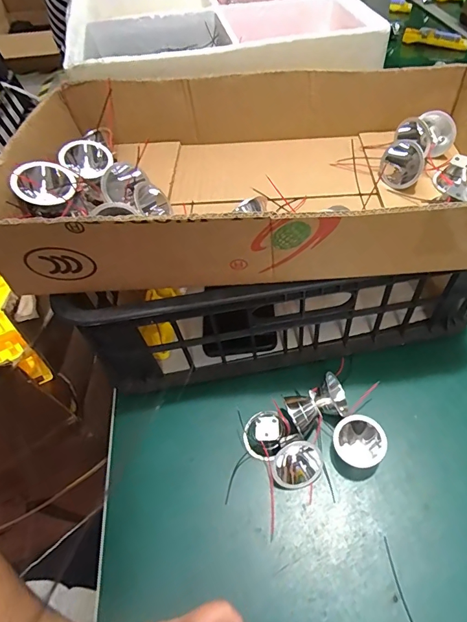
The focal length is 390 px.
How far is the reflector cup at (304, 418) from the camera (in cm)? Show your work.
Endpoints: (305, 395), (304, 437)
Physical size ≈ 3.9 cm
Size in the image = √((305 − 304)² + (437 − 395)²) = 42 px
Depth = focal length × physical size / size in the image = 390 × 3.9 / 42 = 36.2 cm
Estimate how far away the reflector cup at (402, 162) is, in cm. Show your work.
Endpoints: (402, 139), (402, 191)
Physical size ≈ 5.1 cm
Size in the image = 191 − 139 = 52 px
Depth = focal length × physical size / size in the image = 390 × 5.1 / 52 = 38.2 cm
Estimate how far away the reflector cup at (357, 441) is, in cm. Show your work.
Endpoints: (360, 414), (360, 469)
Physical size ≈ 4.9 cm
Size in the image = 469 − 414 = 55 px
Depth = focal length × physical size / size in the image = 390 × 4.9 / 55 = 34.7 cm
